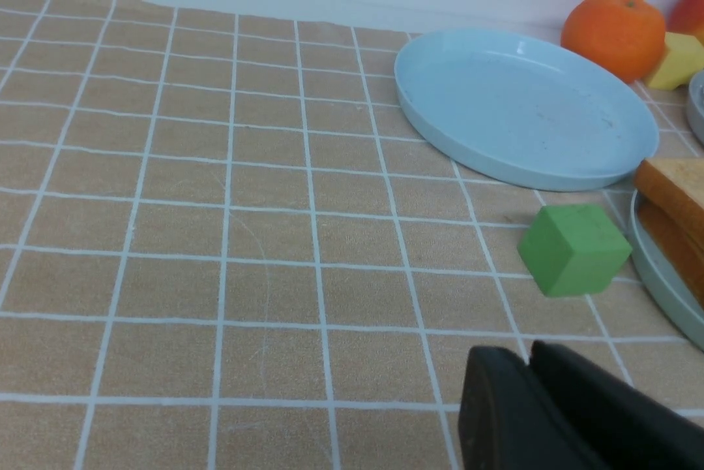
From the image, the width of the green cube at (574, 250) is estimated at 5 centimeters.
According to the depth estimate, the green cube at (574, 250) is 28 centimeters from the camera.
